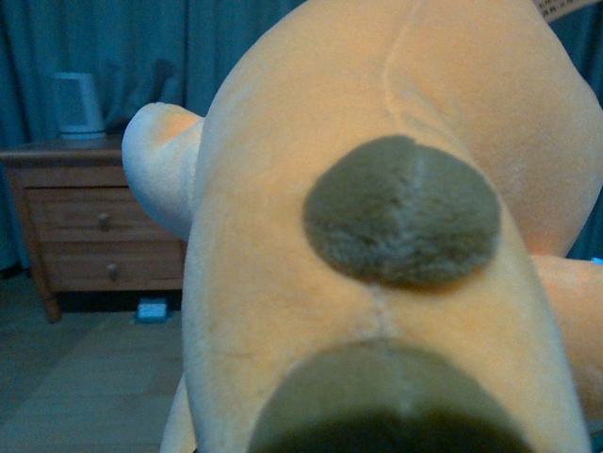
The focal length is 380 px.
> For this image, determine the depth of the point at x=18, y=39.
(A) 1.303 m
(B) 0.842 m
(A)
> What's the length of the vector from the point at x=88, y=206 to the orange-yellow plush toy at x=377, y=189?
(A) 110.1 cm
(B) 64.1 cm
(A)
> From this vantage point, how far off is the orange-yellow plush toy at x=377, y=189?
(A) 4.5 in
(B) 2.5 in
(B)
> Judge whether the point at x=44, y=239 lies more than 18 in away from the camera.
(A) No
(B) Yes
(B)
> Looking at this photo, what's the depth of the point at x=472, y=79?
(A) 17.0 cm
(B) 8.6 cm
(B)
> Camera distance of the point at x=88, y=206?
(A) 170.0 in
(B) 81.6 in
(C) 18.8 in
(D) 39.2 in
(D)
